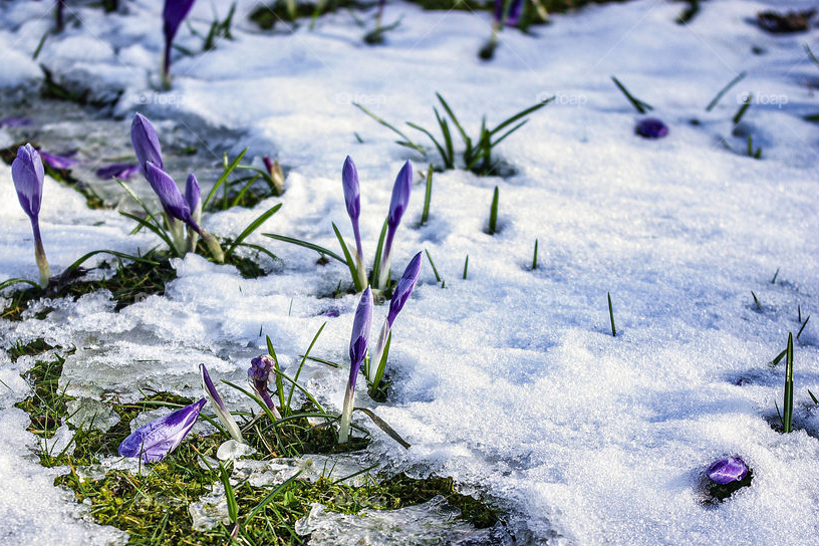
Input: Report the depth value at the clump of grass seen at x=471, y=145. (in centimeters) Roughly is fine.
Output: Roughly 69 cm
Input: What's the camera's distance to the white crocus stem seen at x=378, y=352 (centimeters)? Roughly is fine.
Output: Roughly 46 cm
Input: Estimate depth: the spot at pixel x=700, y=41. (in centimeters) Roughly is fine.
Output: Roughly 98 cm
